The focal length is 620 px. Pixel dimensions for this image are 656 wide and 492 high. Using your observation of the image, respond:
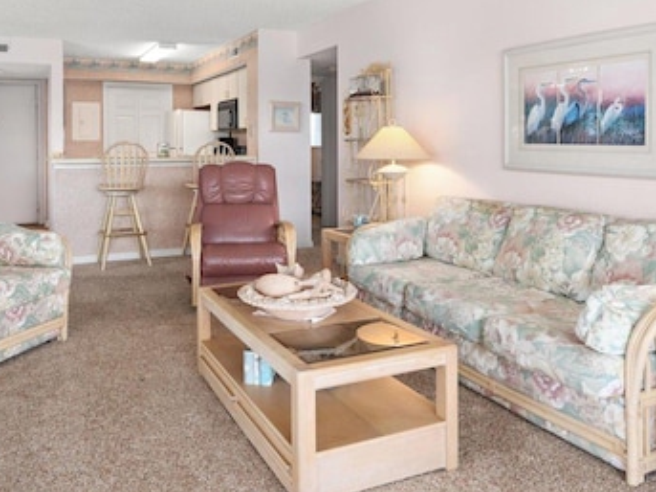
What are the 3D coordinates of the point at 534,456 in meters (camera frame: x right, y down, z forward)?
(0.73, 0.74, 2.28)

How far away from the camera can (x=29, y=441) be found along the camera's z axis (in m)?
2.38

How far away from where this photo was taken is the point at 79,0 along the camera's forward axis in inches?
195

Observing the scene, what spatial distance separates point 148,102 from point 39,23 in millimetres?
3061

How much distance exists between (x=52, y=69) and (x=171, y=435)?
5.56 metres

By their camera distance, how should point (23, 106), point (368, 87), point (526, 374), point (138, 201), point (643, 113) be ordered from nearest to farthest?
point (526, 374) < point (643, 113) < point (368, 87) < point (138, 201) < point (23, 106)

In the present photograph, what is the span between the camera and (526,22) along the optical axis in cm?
353

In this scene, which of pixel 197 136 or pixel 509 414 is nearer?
pixel 509 414

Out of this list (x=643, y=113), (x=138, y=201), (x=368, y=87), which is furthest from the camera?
(x=138, y=201)

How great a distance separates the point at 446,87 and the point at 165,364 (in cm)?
257

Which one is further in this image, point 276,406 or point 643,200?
point 643,200

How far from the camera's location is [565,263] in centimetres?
296

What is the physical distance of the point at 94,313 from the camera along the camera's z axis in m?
4.23

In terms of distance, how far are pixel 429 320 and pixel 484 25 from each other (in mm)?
1966

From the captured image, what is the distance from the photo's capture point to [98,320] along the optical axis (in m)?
4.04

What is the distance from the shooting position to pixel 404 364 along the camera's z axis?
6.78 feet

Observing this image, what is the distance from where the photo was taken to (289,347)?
2.16m

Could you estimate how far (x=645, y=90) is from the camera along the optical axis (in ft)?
9.58

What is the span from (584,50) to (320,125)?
216 inches

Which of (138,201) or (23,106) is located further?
(23,106)

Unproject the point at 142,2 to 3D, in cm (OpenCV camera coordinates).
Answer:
(-156, -204, 506)

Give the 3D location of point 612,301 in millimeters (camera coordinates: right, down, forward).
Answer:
(939, 178, 2106)

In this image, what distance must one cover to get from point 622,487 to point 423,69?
3.13 metres
